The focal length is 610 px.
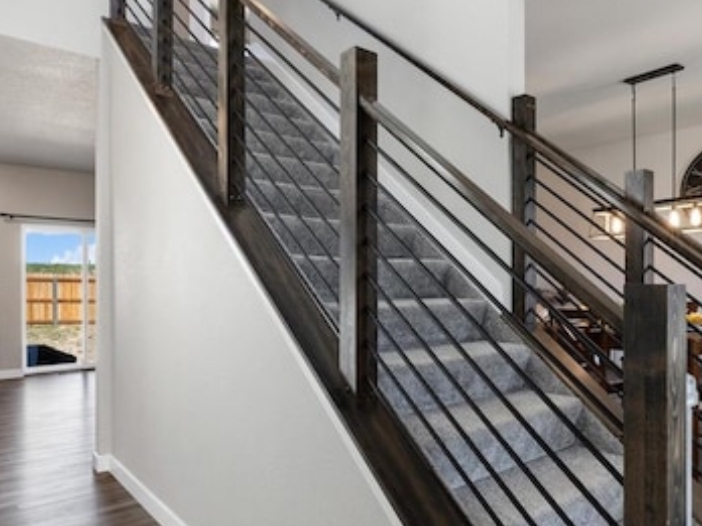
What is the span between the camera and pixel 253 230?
2.22 m

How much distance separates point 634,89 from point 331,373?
3.99 m

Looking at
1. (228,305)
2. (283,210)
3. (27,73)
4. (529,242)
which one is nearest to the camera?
(529,242)

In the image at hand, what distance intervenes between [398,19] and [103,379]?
2.62m

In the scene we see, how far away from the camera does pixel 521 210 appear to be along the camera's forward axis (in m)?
2.66

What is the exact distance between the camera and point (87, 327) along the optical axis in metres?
8.59

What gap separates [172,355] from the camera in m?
2.75

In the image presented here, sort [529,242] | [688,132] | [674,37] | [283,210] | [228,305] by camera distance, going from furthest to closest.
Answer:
1. [688,132]
2. [674,37]
3. [283,210]
4. [228,305]
5. [529,242]

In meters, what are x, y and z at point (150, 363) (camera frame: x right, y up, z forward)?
(-0.92, -0.48, 3.02)

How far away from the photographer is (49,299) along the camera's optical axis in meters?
8.44

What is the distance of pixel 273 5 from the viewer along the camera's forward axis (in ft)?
16.1

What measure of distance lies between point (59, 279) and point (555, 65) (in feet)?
22.6

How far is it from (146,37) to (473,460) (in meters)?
3.36

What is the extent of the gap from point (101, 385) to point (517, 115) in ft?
9.05

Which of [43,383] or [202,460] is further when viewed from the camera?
[43,383]

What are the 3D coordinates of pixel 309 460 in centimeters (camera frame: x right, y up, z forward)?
(-11, -57, 175)

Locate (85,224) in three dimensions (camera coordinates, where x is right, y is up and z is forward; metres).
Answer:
(-3.32, 0.46, 8.49)

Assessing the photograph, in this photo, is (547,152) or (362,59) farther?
(547,152)

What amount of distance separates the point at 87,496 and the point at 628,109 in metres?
4.84

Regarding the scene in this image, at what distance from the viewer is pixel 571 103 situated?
503 centimetres

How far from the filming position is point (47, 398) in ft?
21.1

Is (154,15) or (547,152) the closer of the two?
(547,152)

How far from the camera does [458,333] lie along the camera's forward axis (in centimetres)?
248
